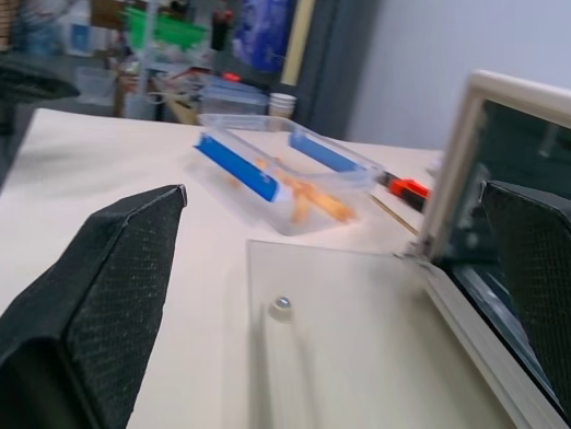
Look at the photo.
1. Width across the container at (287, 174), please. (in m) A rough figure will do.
0.22 m.
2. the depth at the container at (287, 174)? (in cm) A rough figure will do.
41 cm.
